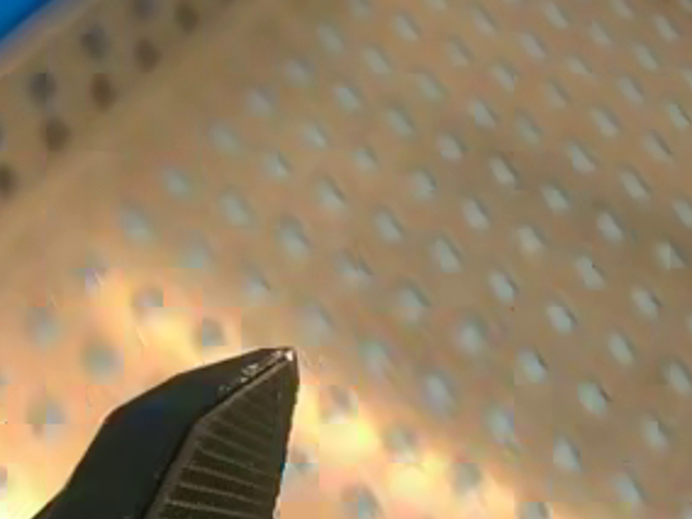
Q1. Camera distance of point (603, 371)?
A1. 0.239 m

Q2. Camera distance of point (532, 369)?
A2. 0.239 m

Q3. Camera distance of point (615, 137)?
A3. 0.282 m

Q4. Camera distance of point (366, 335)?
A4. 0.242 m

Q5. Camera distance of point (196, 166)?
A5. 0.266 m

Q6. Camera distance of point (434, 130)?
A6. 0.279 m

